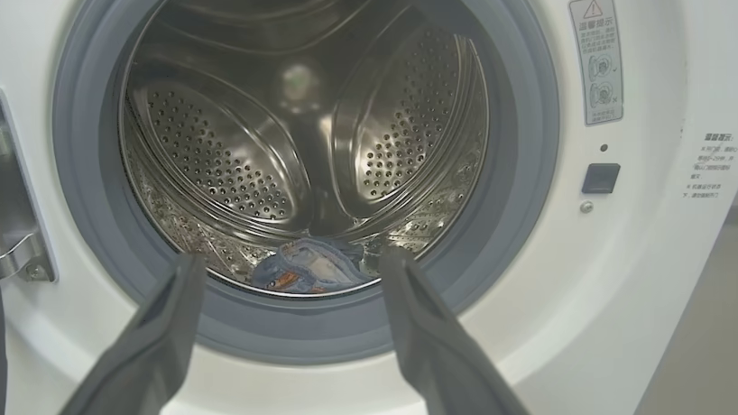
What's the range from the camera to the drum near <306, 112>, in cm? 56.9 cm
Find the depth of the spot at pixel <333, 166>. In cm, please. 62.1 cm
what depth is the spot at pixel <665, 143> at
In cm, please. 30.9 cm
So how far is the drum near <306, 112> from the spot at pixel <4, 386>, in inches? 16.6 in
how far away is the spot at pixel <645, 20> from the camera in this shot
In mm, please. 275 mm
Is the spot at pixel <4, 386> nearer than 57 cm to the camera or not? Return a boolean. true
